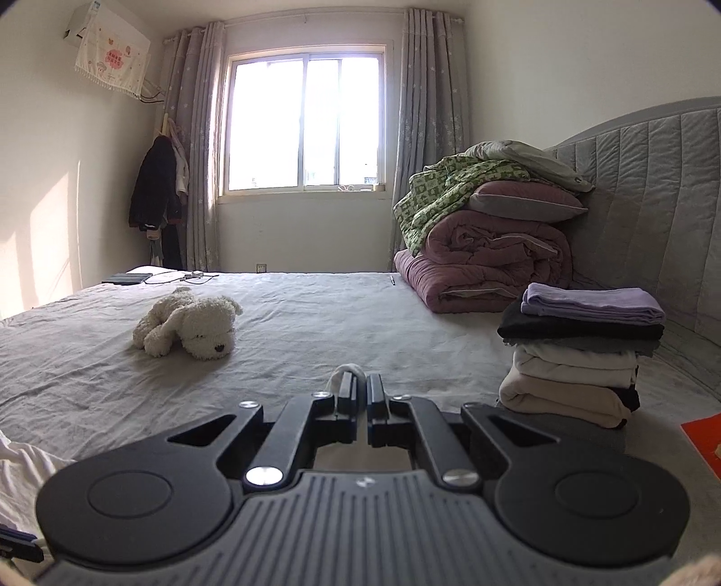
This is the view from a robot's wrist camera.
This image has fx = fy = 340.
Pixel (346, 283) — depth? -> The scene depth at pixel (346, 283) is 1.33 meters.
Can you measure pixel (560, 98) to pixel (440, 141)? -> The distance of pixel (560, 98) from pixel (440, 141) is about 1.28 meters.
Along the viewing direction, how far away is pixel (532, 322)? -> Looking through the camera, pixel (532, 322) is about 0.36 meters away.
